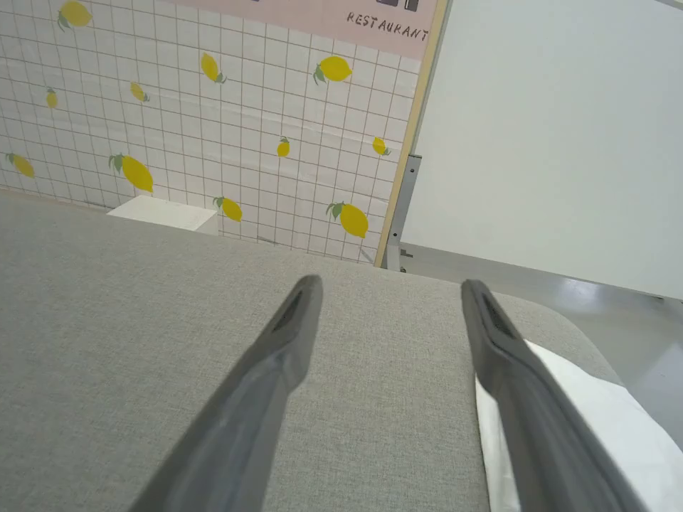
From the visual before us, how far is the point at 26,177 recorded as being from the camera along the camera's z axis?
42.10 inches

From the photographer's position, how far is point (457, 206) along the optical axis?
107.6cm

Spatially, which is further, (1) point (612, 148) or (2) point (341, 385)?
(1) point (612, 148)

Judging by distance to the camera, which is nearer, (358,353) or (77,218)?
(358,353)

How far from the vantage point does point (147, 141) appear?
0.952m

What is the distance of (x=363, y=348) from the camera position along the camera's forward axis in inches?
13.05

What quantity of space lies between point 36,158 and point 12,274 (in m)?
0.916

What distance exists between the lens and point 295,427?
256mm

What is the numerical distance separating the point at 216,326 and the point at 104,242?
0.653ft

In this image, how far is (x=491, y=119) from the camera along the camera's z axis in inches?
36.88

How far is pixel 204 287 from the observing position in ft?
1.225

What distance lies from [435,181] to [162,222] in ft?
2.483

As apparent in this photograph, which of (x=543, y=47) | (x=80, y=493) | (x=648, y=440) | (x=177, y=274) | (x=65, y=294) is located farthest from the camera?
(x=543, y=47)

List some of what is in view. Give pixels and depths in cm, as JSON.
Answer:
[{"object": "garment", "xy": [606, 426], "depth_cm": 27.1}]

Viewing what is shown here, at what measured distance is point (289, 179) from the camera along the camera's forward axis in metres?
0.943

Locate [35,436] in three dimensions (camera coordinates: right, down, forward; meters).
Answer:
(-0.191, 0.113, 0.229)

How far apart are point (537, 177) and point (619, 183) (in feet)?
0.825

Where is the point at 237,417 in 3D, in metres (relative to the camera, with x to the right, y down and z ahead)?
(-0.018, 0.028, 0.063)
